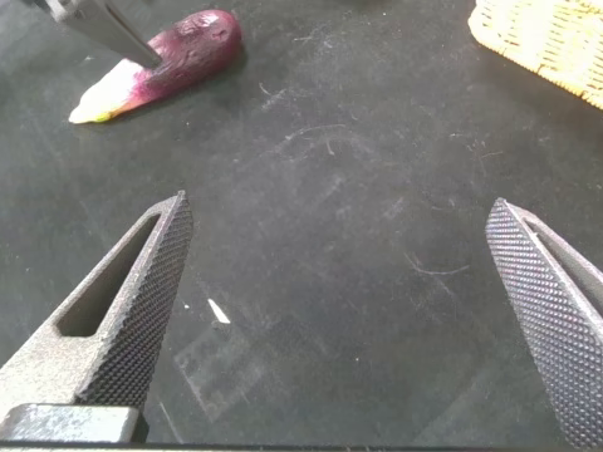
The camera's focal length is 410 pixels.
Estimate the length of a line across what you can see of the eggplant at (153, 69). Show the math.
Physical size ~ 15.9 cm
Edge pixels: (76, 108), (238, 27)
Size in pixels = sqrt((238 - 76)**2 + (108 - 27)**2) = 181 px
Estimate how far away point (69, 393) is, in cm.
7.2
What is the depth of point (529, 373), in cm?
21.3
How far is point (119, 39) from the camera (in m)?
0.277
